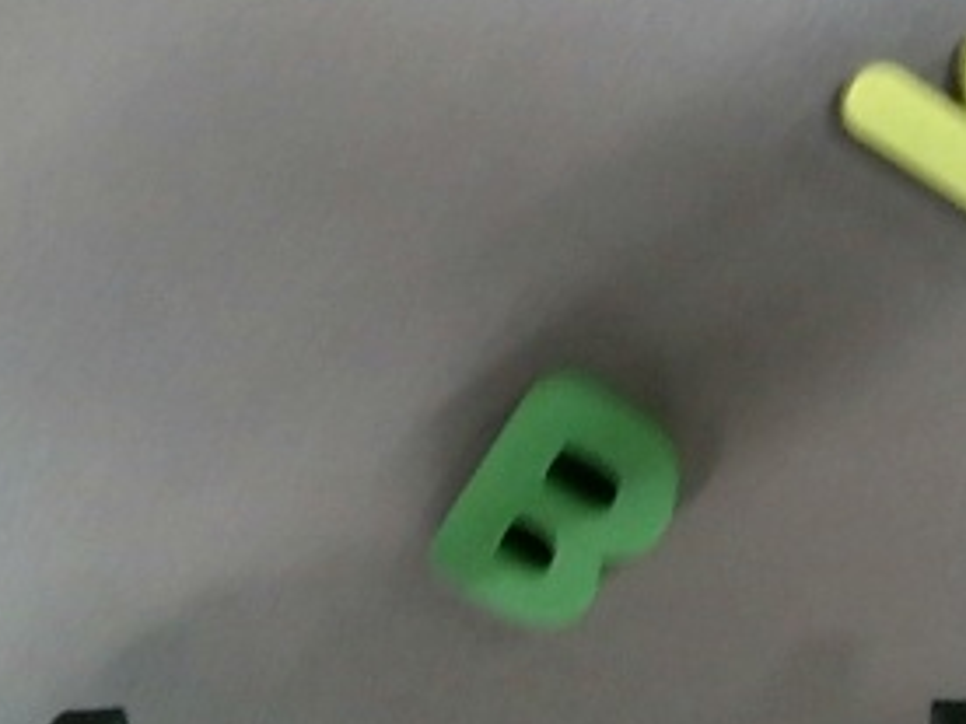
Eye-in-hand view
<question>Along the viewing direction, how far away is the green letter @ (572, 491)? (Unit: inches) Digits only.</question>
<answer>7.0</answer>
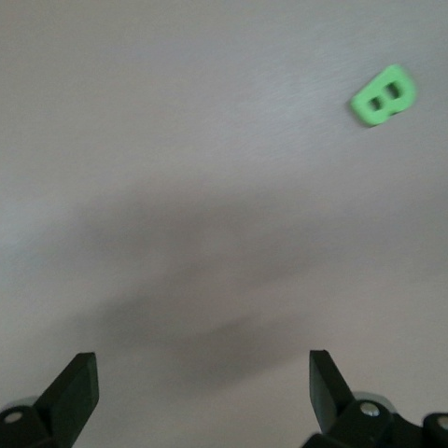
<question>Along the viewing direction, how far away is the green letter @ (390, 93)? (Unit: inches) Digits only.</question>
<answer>8.0</answer>
